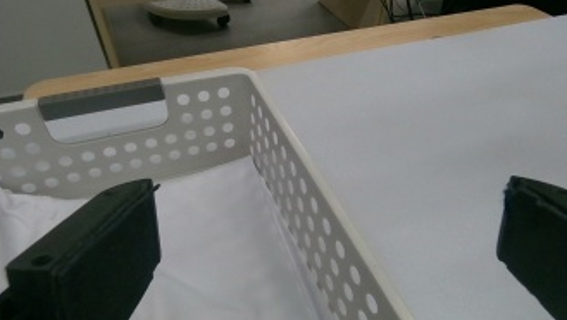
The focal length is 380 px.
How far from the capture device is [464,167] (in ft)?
1.069

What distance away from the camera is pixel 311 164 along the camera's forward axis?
20.6 cm

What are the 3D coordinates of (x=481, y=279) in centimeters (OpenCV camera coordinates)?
(13.4, 8.1, 24.7)

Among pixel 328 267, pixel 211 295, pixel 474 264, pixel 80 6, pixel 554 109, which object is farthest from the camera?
pixel 80 6

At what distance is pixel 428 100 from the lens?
0.401 metres

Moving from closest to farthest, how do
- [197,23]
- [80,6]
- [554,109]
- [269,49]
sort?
[554,109]
[269,49]
[80,6]
[197,23]

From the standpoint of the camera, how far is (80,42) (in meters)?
1.280

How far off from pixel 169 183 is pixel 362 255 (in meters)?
0.187

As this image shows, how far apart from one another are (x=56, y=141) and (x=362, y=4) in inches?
69.64

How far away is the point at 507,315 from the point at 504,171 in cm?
14.0

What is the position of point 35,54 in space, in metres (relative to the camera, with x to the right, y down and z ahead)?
(-0.817, -0.349, 1.243)

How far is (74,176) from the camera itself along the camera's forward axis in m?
0.275

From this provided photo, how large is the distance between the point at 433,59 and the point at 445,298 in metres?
0.327

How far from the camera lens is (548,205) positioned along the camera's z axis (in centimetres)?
7.6

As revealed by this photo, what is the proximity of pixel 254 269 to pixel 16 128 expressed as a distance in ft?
0.584

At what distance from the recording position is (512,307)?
23.4 cm

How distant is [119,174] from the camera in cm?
28.8

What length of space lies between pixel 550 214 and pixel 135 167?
0.898 ft

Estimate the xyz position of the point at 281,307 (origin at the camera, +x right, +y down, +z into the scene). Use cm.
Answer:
(-0.1, 8.9, 22.4)

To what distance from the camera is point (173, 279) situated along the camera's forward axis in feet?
0.773

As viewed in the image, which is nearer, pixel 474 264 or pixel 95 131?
pixel 474 264

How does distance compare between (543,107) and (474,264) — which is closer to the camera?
(474,264)

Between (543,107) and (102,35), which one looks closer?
(543,107)
